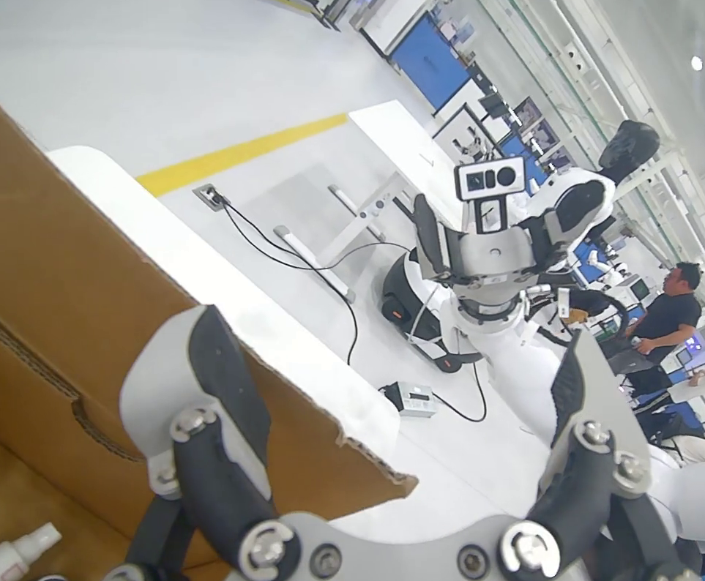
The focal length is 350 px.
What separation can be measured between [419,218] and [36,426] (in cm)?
28.0

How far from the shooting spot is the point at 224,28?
2739 mm

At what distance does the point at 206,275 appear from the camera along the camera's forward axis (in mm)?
497

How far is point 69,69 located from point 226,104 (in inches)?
31.74

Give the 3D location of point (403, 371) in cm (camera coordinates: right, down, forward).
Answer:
(26.0, 41.5, 176.5)

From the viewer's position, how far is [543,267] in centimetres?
26.4

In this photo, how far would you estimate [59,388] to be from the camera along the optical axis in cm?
19.4

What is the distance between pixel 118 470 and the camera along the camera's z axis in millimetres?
225

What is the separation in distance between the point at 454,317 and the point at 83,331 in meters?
0.316

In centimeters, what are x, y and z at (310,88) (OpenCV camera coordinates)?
(-36.8, -178.9, 324.3)

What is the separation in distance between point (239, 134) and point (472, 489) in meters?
2.268

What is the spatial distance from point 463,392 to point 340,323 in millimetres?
917

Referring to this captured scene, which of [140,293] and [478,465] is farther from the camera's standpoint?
[478,465]

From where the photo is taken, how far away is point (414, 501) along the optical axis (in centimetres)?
135.7

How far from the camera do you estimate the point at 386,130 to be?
1469 mm

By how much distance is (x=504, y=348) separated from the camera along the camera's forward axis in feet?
1.253

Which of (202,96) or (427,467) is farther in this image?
(202,96)

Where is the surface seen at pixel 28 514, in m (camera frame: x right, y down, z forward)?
(-0.235, 0.160, 0.252)

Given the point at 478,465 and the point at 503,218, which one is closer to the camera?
the point at 503,218

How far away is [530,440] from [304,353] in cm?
235.5

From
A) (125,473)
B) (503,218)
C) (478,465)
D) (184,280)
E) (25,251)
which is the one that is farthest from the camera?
(478,465)

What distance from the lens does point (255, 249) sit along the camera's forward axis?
160.2 centimetres

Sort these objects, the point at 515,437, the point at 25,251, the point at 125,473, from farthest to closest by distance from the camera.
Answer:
the point at 515,437 > the point at 125,473 > the point at 25,251
